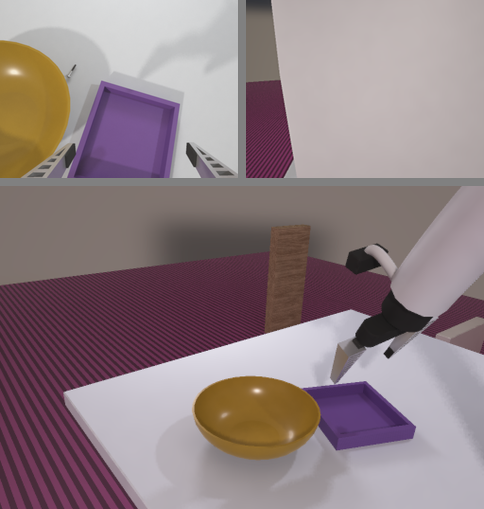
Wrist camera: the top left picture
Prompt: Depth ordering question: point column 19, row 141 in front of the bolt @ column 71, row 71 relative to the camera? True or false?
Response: True.

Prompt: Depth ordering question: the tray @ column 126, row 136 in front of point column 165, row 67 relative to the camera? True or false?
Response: True.

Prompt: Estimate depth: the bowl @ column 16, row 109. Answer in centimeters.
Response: 24.1 centimeters.

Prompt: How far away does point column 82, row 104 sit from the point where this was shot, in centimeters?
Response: 25.5 centimeters.

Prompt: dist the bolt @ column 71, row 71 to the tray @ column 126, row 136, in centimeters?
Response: 13.8 centimeters.

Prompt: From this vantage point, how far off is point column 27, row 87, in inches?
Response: 9.9 inches.

